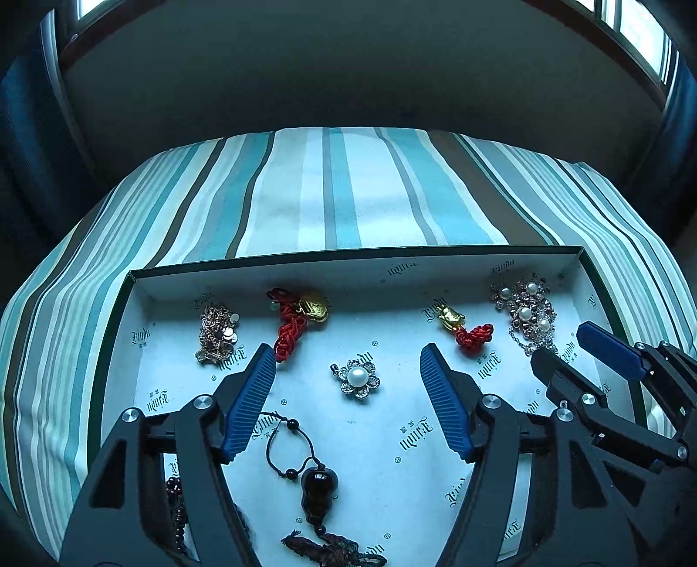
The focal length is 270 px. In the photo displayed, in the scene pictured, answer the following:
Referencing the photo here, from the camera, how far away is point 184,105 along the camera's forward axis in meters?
0.43

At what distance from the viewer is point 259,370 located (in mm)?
97

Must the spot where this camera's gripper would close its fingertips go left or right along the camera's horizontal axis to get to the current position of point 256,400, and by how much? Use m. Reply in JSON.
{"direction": "left", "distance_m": 0.034}

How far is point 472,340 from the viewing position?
0.450 ft

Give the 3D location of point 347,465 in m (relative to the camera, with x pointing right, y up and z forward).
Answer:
(0.000, -0.090, 0.110)

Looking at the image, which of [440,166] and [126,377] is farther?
[440,166]

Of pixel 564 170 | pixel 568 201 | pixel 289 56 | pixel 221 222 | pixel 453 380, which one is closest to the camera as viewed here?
pixel 453 380

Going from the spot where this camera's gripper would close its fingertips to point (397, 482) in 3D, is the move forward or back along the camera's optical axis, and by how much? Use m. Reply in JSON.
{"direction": "back", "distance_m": 0.026}

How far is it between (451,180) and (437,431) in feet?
0.80

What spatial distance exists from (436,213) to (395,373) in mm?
147

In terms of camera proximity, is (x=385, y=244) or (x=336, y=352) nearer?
(x=336, y=352)

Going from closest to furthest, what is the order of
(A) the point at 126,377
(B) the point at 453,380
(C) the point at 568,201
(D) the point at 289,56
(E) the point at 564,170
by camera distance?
(B) the point at 453,380
(A) the point at 126,377
(C) the point at 568,201
(E) the point at 564,170
(D) the point at 289,56

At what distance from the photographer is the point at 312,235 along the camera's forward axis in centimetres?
19.9

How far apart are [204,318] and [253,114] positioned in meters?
0.53

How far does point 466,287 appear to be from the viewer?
0.541 ft

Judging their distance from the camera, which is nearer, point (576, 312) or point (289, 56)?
point (576, 312)

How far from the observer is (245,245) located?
0.636 ft

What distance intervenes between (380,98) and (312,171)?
36.9 centimetres

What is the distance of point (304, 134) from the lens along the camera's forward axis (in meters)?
0.31

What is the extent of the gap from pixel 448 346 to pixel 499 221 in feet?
0.49

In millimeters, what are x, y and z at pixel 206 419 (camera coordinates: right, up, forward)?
(-43, -42, 66)

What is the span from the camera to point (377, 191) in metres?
0.23

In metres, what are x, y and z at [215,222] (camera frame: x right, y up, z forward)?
(-0.123, 0.056, 0.223)

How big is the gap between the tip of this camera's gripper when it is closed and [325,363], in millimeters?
19

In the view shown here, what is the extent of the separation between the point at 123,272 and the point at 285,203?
0.17m

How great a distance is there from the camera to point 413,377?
13.6cm

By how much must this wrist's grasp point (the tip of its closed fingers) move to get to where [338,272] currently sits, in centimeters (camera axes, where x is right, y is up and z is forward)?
(-0.5, 4.1, 1.9)
